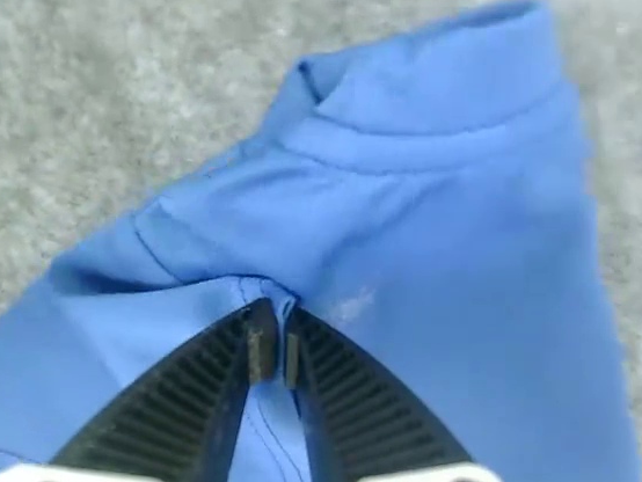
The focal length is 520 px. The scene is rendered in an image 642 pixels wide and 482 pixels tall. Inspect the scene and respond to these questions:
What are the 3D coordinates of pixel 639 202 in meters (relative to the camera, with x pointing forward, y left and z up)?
(0.139, -0.083, 0.010)

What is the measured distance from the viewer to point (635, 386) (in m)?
0.168

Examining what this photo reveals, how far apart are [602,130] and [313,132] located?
7.2 centimetres

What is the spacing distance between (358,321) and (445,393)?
3.6cm

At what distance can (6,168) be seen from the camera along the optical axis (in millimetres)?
134

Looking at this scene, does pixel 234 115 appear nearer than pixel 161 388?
No

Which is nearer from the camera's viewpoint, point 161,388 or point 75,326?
point 161,388

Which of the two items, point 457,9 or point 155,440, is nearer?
point 155,440

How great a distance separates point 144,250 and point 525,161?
95 mm

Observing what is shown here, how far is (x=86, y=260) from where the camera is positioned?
0.138 metres

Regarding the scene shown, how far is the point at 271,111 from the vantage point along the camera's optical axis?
0.123 m

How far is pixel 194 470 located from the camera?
8.0cm

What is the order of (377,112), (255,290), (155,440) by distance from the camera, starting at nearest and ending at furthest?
(155,440), (377,112), (255,290)

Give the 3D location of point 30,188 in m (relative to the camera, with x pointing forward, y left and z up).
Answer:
(0.136, 0.076, 0.014)

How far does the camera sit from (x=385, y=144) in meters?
0.118

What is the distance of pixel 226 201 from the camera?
0.406ft

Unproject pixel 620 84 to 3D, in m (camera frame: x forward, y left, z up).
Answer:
(0.124, -0.071, 0.037)

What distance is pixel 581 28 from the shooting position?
0.118m

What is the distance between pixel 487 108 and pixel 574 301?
59 millimetres

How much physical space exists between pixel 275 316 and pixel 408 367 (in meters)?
0.046

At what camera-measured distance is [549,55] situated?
0.364 ft

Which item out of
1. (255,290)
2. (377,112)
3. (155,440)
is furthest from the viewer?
(255,290)

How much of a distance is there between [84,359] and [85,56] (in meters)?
0.083
